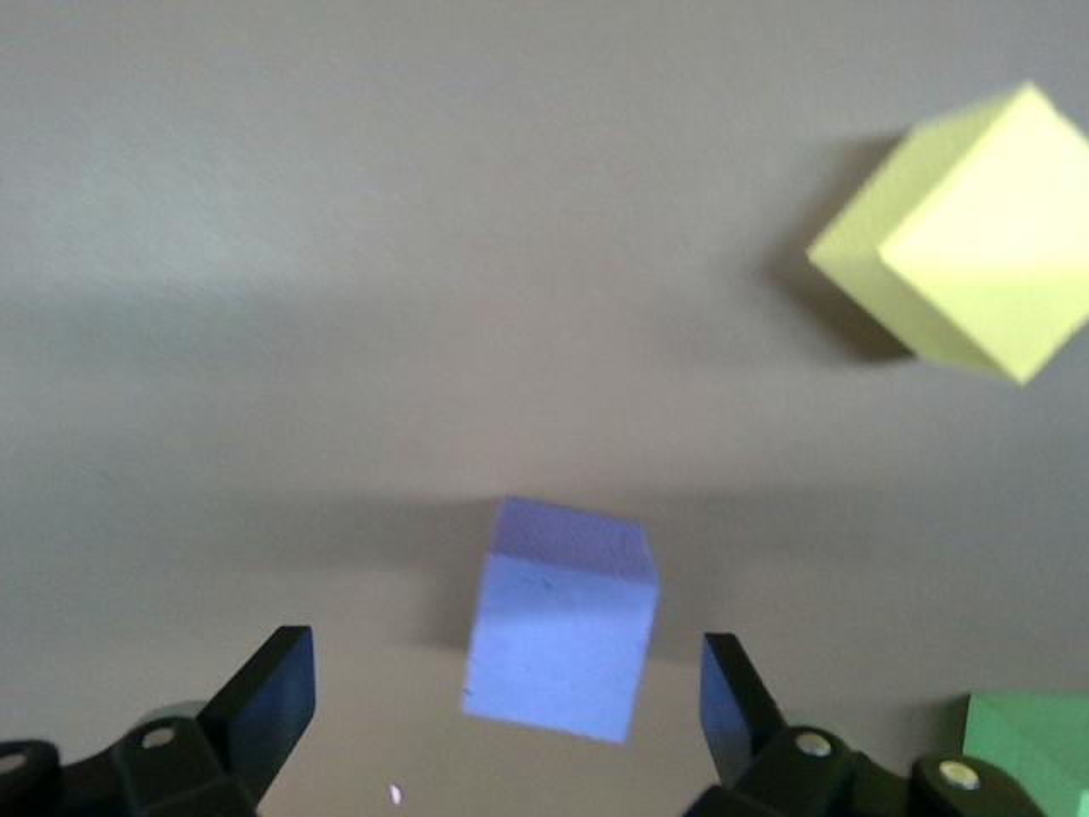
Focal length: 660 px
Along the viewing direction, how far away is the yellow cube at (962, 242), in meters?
0.189 meters
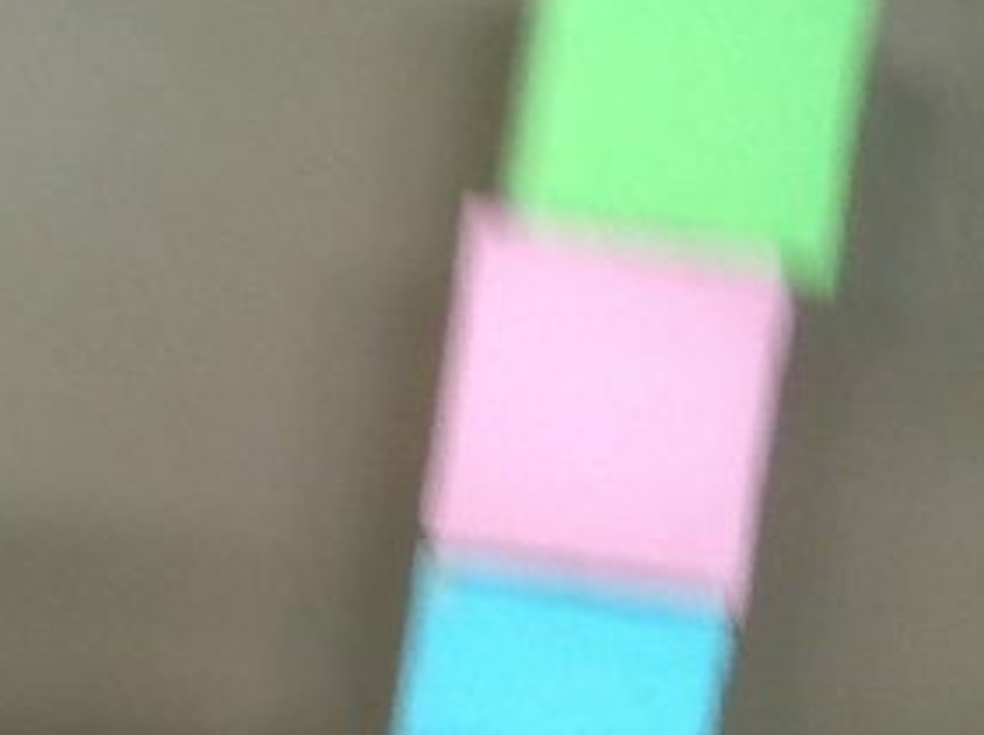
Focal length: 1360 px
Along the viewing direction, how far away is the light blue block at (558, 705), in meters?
0.255 meters
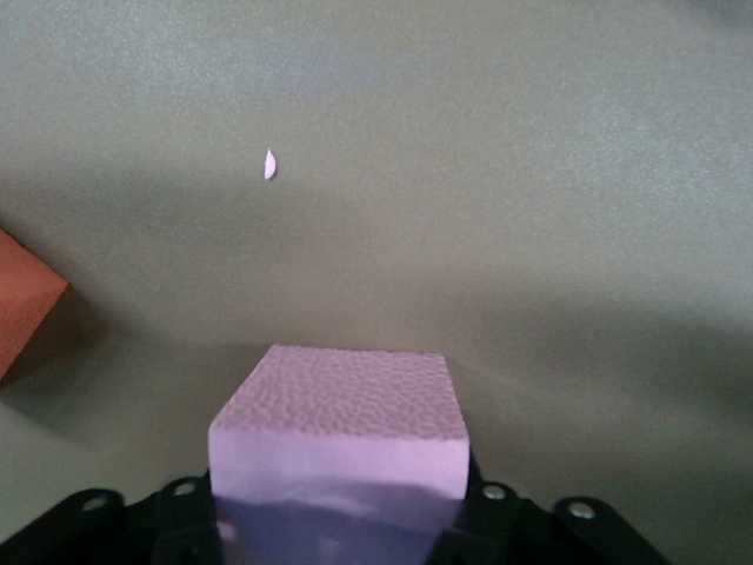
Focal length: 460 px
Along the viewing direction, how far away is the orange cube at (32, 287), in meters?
0.143 meters
